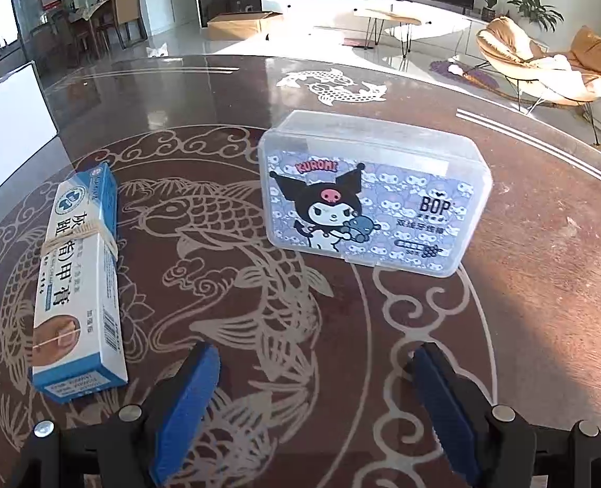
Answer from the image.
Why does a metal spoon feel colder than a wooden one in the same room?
Metal conducts heat away from your hand faster than wood does.
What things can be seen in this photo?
Plastic case, small carton, patterned table, chairs, plant, gripper
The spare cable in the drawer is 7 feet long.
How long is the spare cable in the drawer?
7 feet
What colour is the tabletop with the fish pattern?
The tabletop is dark brown.
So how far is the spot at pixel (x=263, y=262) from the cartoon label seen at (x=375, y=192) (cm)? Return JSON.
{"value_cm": 6.5}
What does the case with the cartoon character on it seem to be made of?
Clear plastic
